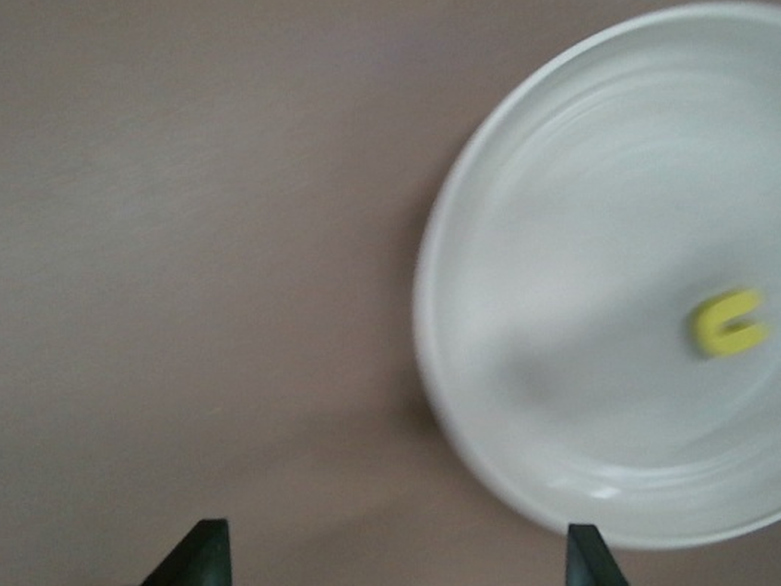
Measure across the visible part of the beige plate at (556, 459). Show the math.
Real size ≈ 19.8 cm
Edges: (662, 12), (662, 548)
Size in the image = 548 - 12 = 536 px
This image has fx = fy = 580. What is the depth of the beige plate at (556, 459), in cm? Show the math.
Depth = focal length × real size / size in the image = 580 × 19.8 / 536 = 21.4 cm
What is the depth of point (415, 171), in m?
0.22
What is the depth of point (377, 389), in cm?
23.6
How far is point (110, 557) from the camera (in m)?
0.25
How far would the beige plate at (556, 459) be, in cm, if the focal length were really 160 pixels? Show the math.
Depth = focal length × real size / size in the image = 160 × 19.8 / 536 = 5.9 cm
